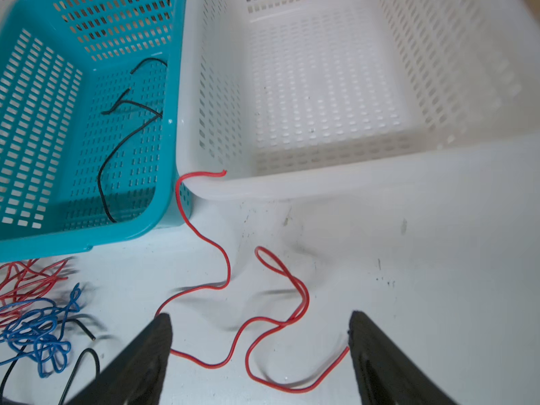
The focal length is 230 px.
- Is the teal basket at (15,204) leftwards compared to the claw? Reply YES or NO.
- YES
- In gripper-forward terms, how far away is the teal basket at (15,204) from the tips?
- 181 mm
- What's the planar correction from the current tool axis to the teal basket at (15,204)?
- 299 mm to the left, then 45 mm down
